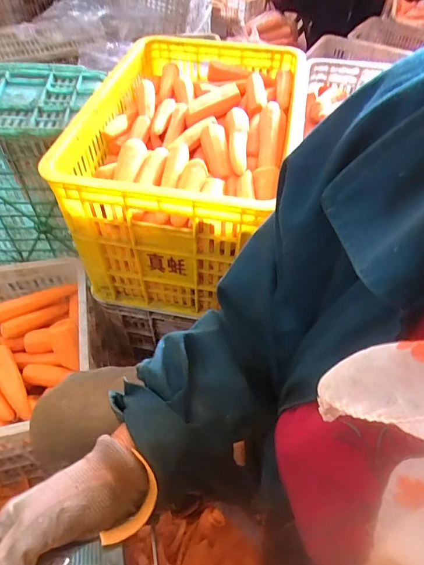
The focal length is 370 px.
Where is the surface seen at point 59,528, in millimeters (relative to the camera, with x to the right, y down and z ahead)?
(-102, 165, 249)

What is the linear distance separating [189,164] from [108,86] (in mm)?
306

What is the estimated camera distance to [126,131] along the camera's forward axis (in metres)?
0.718

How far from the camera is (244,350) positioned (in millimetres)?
328

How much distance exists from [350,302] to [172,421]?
174 mm

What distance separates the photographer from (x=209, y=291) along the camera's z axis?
0.657 meters

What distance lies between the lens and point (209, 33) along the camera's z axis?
5.221 feet

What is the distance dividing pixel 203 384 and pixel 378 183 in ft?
0.684

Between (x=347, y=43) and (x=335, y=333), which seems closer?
(x=335, y=333)

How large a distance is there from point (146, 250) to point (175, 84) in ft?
1.396

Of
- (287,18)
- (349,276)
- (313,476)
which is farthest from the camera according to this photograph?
(287,18)

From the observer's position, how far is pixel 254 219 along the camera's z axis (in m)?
0.504

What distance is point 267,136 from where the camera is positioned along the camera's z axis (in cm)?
63.8

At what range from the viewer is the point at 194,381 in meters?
0.315

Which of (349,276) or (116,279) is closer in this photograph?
(349,276)

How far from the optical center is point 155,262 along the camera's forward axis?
0.619 m

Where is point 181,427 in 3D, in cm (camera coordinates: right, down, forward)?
(-2.5, 11.8, 30.2)

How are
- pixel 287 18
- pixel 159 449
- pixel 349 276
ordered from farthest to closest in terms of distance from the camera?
pixel 287 18, pixel 159 449, pixel 349 276

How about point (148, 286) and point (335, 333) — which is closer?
point (335, 333)

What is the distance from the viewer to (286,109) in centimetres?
68.5

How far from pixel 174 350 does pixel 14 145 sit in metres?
0.696

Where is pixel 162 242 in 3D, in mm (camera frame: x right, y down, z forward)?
(-78, -62, 580)

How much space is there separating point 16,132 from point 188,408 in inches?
28.52
